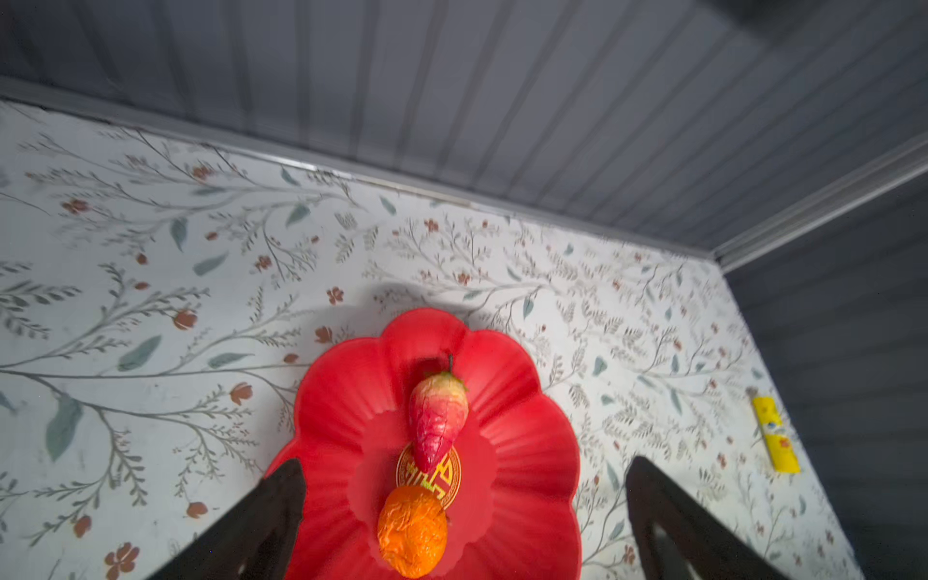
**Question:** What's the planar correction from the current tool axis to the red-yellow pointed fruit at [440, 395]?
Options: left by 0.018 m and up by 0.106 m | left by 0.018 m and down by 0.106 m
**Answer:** left by 0.018 m and down by 0.106 m

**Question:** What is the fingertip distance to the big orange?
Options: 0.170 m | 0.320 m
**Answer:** 0.170 m

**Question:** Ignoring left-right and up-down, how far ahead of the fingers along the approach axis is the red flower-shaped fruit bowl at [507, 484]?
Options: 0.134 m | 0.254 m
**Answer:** 0.134 m

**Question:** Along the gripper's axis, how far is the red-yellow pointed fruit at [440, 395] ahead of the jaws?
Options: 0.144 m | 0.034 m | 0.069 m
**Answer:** 0.144 m

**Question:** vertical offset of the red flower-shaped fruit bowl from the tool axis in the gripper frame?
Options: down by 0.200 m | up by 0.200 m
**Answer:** down by 0.200 m

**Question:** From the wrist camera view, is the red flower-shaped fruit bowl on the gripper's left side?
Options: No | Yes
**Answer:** No

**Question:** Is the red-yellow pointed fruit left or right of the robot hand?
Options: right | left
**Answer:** left

